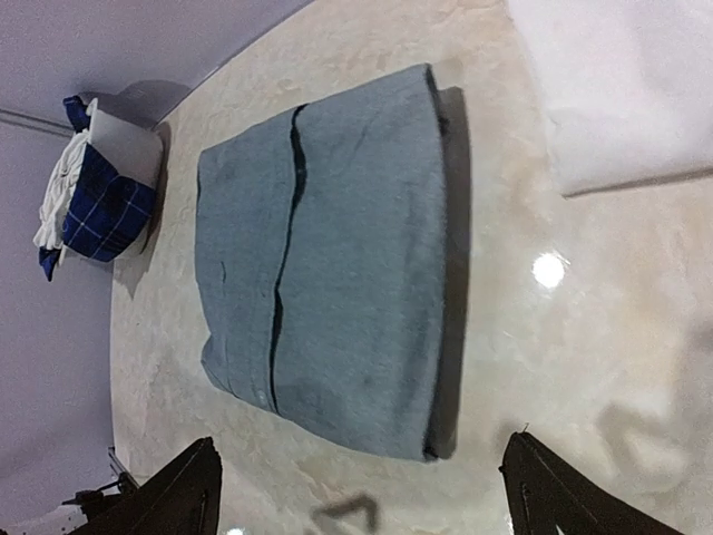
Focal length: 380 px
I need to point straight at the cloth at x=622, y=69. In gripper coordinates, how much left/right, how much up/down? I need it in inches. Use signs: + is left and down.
-5.2, -4.6
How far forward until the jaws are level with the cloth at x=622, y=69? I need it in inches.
4.2
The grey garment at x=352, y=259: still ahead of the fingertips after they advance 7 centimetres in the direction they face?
yes
